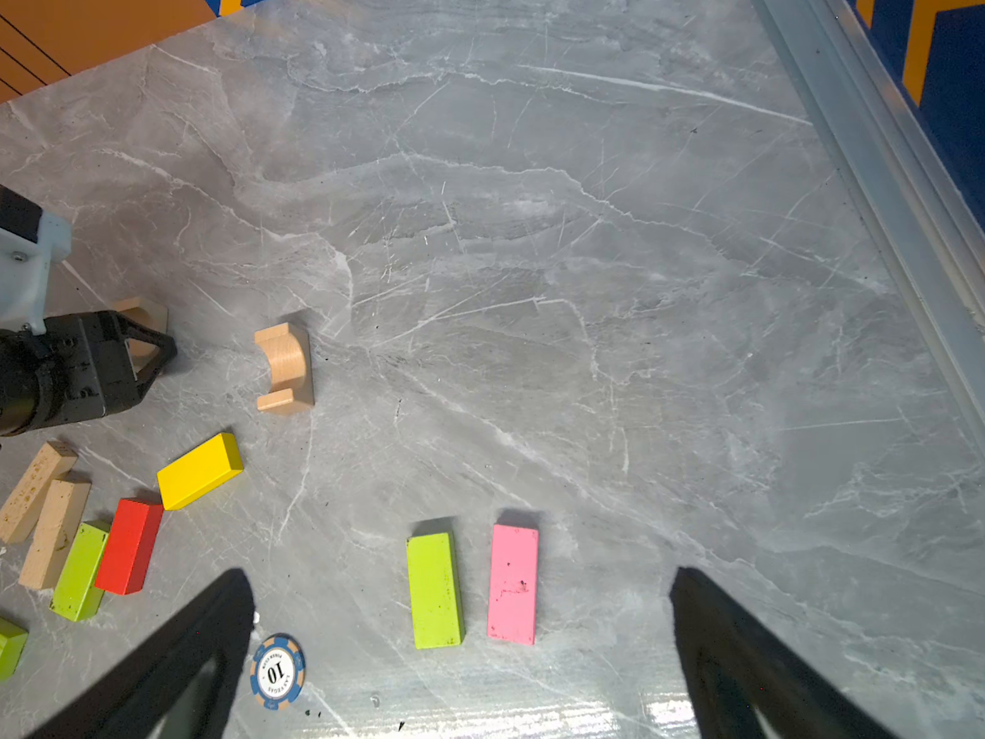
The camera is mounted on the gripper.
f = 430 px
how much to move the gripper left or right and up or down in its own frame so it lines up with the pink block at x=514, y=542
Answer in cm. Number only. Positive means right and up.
[3.6, -13.4]
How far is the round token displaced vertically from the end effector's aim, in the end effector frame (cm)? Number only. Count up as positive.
-22.2
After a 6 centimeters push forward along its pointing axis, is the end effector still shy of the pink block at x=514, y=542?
Yep
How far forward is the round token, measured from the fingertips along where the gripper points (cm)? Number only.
10.7
